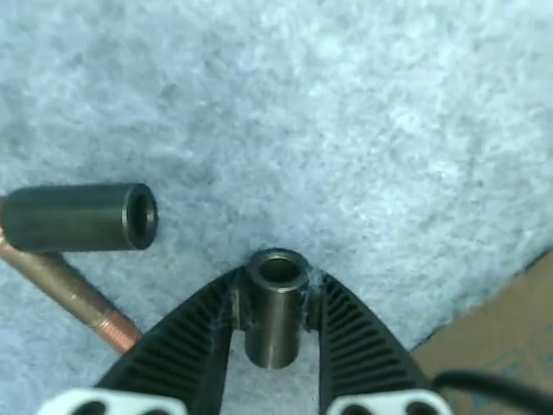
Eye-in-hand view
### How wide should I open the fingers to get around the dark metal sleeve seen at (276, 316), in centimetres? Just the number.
1.5

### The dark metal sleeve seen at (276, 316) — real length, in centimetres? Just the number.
3.7

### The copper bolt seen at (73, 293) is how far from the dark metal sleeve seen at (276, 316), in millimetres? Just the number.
63

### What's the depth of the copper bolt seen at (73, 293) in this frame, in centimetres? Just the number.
11.9

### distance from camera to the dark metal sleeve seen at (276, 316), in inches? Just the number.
4.3

